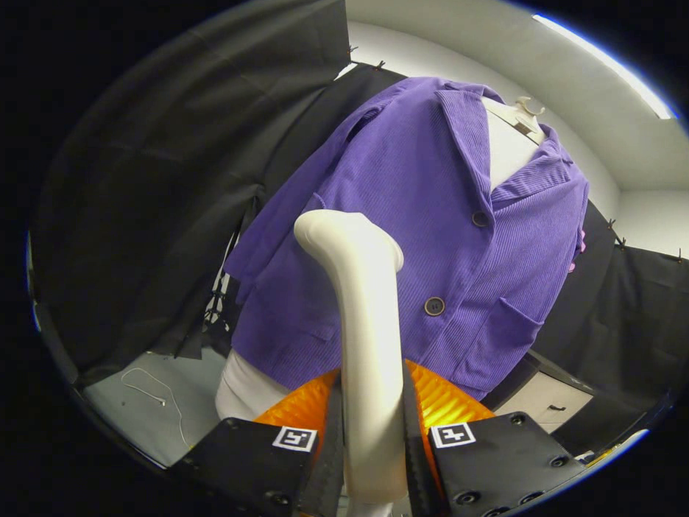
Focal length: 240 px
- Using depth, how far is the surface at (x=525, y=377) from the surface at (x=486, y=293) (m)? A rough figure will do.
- About 0.23 m.
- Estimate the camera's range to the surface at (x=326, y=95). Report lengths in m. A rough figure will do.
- Its depth is about 1.03 m.
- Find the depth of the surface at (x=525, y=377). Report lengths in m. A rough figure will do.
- Looks like 0.27 m.
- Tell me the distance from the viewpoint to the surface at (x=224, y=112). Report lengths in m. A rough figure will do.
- Somewhere near 0.59 m.
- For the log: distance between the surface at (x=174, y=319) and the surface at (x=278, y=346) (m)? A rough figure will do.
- Close to 1.05 m.
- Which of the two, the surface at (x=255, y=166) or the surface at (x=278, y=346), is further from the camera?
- The more distant is the surface at (x=255, y=166).
